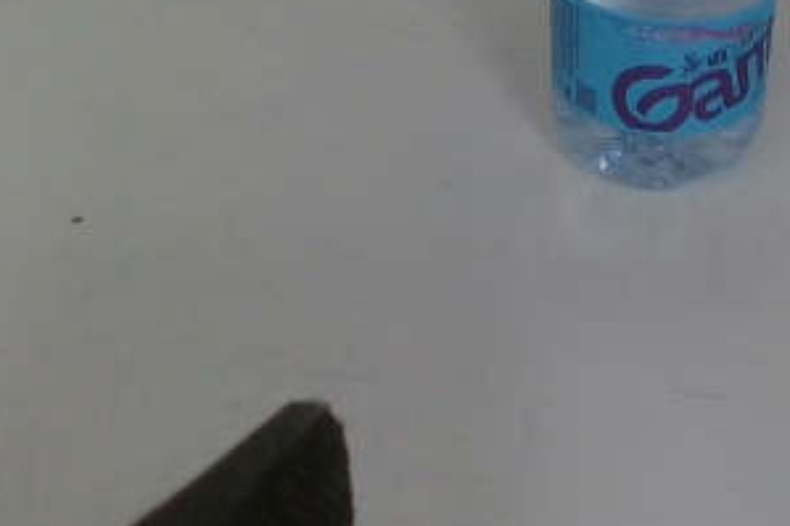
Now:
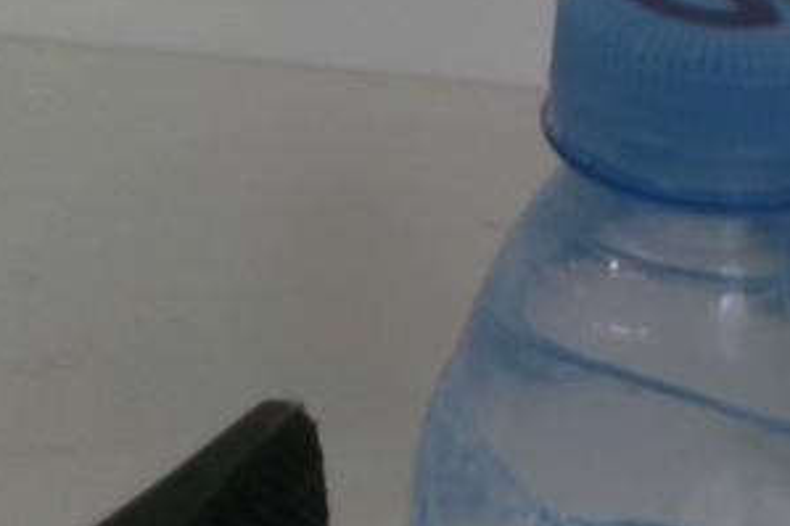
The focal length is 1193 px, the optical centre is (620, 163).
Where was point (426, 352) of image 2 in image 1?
out of view
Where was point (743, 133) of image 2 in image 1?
out of view
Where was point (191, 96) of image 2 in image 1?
out of view
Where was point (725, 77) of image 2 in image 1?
out of view
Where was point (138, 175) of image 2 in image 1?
out of view
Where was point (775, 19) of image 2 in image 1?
out of view
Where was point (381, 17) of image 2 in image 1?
out of view
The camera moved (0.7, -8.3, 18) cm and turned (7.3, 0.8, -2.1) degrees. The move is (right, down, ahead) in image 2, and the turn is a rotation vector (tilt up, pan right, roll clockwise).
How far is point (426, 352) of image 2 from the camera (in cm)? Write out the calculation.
In image 1: out of view, so can't triangulate
Depth by eye: about 31.5 cm
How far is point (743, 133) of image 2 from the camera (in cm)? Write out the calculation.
In image 1: out of view, so can't triangulate
Depth by eye: about 42.4 cm
